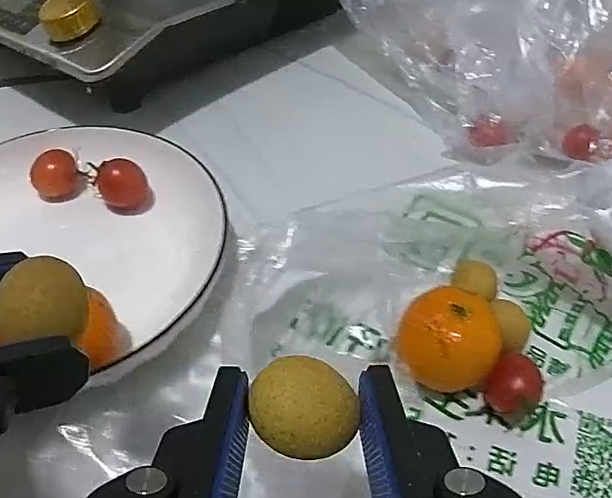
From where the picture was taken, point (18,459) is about 17.5 centimeters away.
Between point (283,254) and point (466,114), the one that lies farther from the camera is point (466,114).
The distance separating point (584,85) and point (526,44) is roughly 5.3 centimeters.
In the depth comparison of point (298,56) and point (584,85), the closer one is point (584,85).
